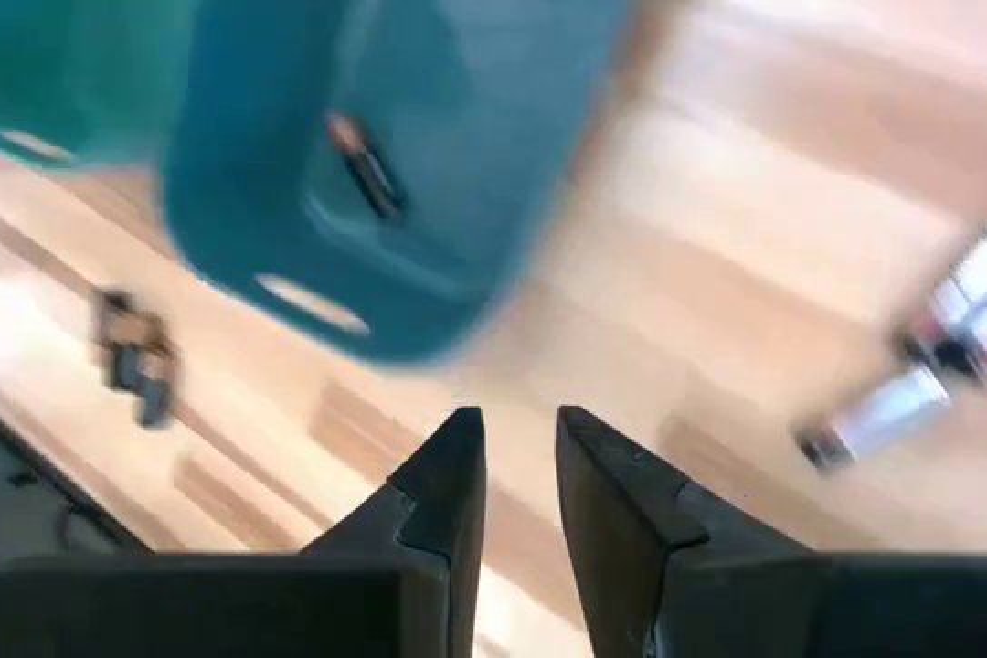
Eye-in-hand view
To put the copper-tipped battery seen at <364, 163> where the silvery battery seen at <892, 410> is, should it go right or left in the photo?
Right.

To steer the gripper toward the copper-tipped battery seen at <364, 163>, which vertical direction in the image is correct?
Up.

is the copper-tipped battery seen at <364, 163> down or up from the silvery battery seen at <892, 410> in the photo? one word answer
Up.

